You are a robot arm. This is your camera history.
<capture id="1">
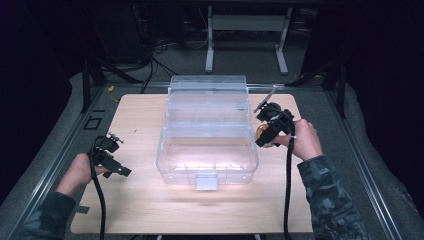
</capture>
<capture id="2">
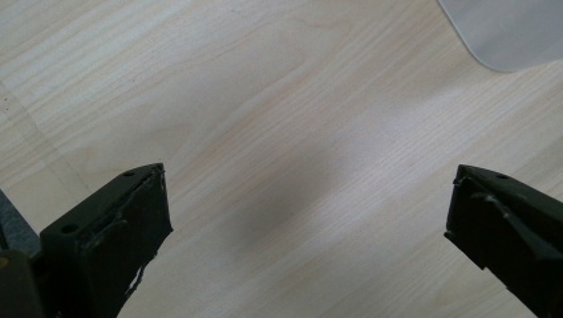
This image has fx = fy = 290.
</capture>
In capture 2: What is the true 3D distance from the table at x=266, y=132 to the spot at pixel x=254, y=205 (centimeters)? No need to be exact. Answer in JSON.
{"answer_cm": 4}
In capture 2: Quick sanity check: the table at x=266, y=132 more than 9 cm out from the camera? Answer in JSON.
{"answer": true}
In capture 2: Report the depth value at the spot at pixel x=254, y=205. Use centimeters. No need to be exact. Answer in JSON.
{"answer_cm": 16}
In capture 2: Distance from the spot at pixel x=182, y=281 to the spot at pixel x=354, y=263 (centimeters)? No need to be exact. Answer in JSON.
{"answer_cm": 10}
